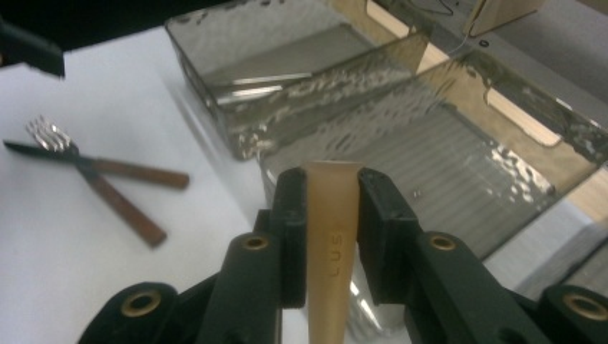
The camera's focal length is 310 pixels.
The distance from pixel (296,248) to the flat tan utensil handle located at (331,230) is 19 millimetres.
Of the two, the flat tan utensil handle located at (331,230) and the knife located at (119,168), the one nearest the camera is the flat tan utensil handle.
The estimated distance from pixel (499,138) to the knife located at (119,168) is 402 millimetres.
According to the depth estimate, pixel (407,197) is 305 millimetres from the camera.
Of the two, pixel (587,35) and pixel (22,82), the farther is pixel (587,35).
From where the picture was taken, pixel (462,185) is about 314 millimetres away.
